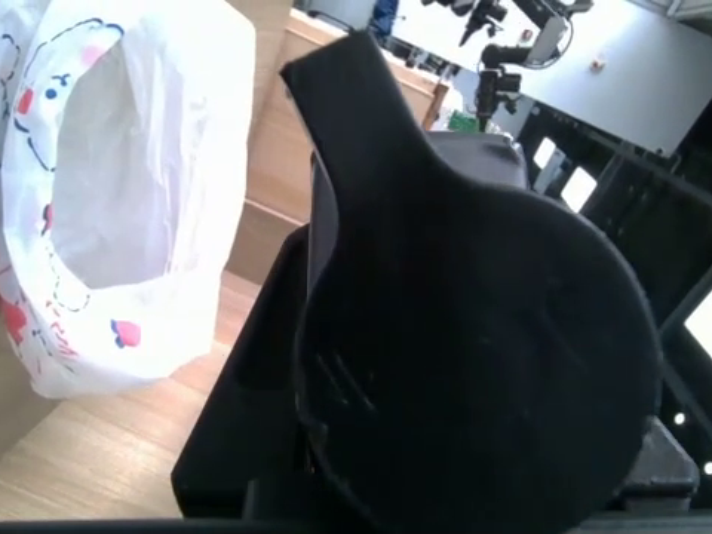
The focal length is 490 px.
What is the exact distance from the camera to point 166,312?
0.466 metres

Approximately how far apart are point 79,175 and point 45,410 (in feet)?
0.879

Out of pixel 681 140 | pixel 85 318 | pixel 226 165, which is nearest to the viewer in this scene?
pixel 85 318

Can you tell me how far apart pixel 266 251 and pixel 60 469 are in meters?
0.449

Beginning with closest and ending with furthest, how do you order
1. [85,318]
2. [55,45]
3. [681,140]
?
1. [55,45]
2. [85,318]
3. [681,140]

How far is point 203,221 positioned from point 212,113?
11.7cm

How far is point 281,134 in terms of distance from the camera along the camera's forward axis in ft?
2.567

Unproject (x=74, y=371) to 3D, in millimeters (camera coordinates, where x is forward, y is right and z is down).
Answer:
(385, -226, 84)

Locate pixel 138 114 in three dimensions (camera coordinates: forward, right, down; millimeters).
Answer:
(431, -195, -137)

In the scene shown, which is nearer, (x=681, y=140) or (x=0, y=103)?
(x=0, y=103)

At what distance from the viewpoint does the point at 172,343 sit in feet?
1.441

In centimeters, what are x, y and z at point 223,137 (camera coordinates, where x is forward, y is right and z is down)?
(42.4, -11.7, -11.5)

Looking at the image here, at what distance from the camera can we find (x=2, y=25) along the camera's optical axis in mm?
265

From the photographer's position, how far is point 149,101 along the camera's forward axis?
0.417 meters

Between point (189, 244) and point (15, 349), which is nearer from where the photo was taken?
point (15, 349)

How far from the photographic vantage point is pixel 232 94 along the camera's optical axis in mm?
395

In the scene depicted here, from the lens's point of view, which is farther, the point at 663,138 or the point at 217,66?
the point at 663,138

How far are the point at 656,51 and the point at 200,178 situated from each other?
14.956ft

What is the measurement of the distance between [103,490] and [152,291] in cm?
20.2

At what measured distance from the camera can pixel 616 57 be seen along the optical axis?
3867 millimetres

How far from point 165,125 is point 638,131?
4642mm

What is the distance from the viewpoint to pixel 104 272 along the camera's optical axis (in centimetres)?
48.1

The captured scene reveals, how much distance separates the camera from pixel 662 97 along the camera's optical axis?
157.08 inches
